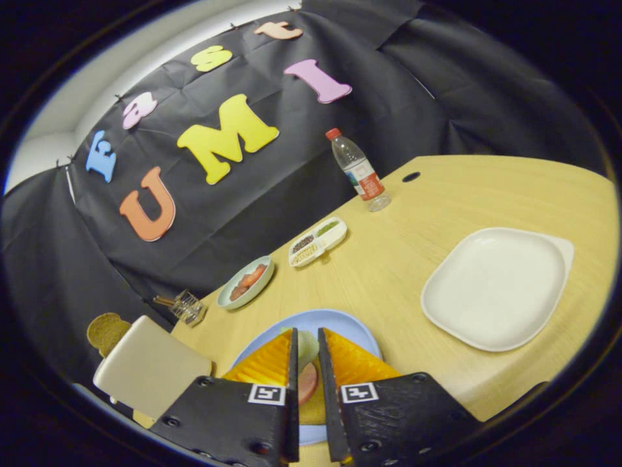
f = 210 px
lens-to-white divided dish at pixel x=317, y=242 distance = 0.50m.
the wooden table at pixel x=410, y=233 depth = 0.33m.
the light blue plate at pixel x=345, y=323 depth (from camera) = 0.21m.
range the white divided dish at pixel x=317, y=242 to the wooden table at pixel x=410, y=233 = 0.23m.
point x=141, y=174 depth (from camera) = 0.69m.
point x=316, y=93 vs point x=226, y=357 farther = Point x=316, y=93.
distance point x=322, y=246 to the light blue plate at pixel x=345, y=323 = 0.27m.
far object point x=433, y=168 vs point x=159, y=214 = Point x=159, y=214.
